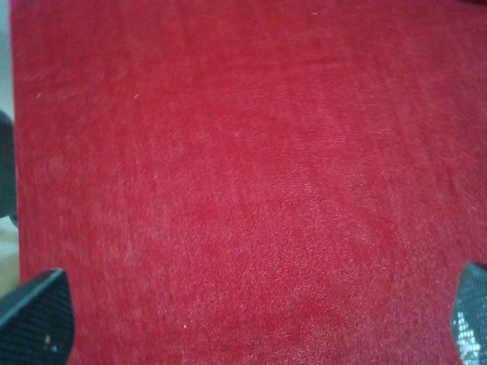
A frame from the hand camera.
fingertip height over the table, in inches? 10
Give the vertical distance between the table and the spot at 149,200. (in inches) 0
